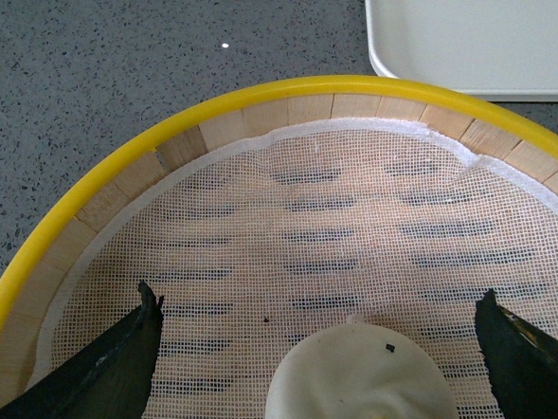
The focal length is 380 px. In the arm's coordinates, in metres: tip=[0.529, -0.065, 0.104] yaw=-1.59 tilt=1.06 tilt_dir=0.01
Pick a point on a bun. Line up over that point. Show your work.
Bun: pixel (362, 399)
Where the gripper would land: (311, 329)
Gap right in the picture ≈ 0.011 m
Gap up in the picture ≈ -0.020 m
Picture right, in the arm's axes = (cos(yaw), sin(yaw)) = (cos(-1.59), sin(-1.59)) = (-0.019, -1.000)
Picture up, in the arm's axes = (-sin(yaw), cos(yaw)) = (1.000, -0.019)
Move = gap right × picture right + gap up × picture up = 0.011 × (-0.019, -1.000) + (-0.020) × (1.000, -0.019) = (-0.020, -0.011) m
Goal = tip + move = (0.529, -0.065) + (-0.020, -0.011) = (0.509, -0.076) m
Distance to move = √((-0.020)² + (-0.011)²) = 0.023 m
Lined up already (within 0.02 m)? 0.023 ≥ 0.02, so no
